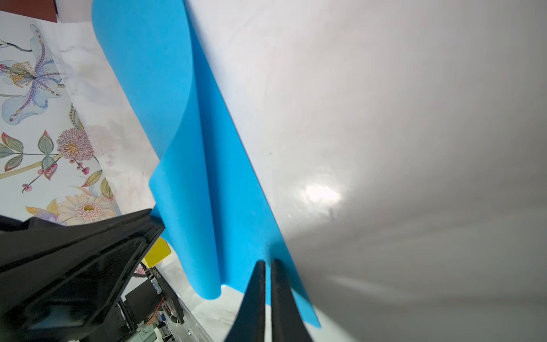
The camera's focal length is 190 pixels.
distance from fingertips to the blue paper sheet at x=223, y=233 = 38 mm
